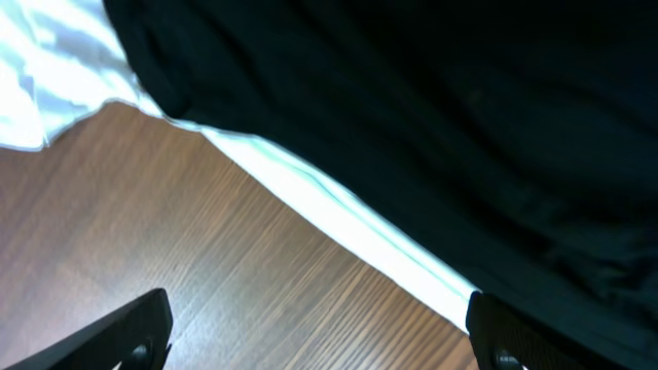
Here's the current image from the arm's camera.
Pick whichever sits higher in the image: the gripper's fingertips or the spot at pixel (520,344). the gripper's fingertips
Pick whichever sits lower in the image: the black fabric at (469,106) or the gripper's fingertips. the gripper's fingertips
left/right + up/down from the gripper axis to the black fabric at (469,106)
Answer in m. right: 0.101 m / up: 0.023 m
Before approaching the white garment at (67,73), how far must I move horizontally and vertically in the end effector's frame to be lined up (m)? left: 0.208 m / up: 0.042 m
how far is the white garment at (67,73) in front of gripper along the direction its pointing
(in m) 0.203 m
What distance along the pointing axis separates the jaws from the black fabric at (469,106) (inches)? 6.6 in
